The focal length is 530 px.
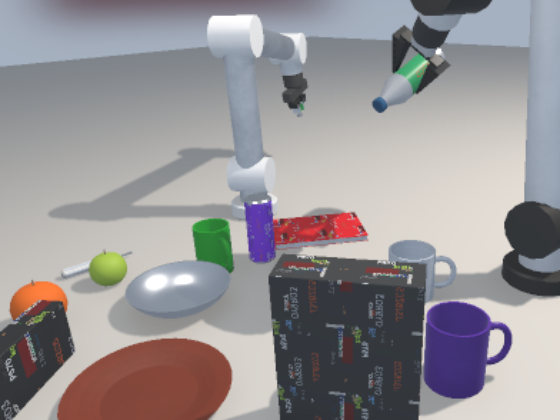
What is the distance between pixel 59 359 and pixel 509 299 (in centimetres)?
72.3

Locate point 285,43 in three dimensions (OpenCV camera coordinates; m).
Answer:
(0.017, -0.439, 1.419)

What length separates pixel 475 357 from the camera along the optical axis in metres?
0.65

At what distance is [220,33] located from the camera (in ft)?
3.69

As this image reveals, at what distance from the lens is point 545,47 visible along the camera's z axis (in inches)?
30.84

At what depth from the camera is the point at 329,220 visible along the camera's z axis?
4.003ft

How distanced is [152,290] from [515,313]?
0.63 metres

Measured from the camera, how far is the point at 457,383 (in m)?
0.66

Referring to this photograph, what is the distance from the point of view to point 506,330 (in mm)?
677

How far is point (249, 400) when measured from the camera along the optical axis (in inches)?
27.84

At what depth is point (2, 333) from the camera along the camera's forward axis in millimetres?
742

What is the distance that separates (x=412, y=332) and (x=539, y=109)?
1.577 feet

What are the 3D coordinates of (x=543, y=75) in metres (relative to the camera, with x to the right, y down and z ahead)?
(0.412, -0.211, 0.796)

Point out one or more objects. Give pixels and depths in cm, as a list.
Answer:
- mug [213, 242]: 100.2 cm
- bowl [177, 289]: 99.2 cm
- book [317, 230]: 117.2 cm
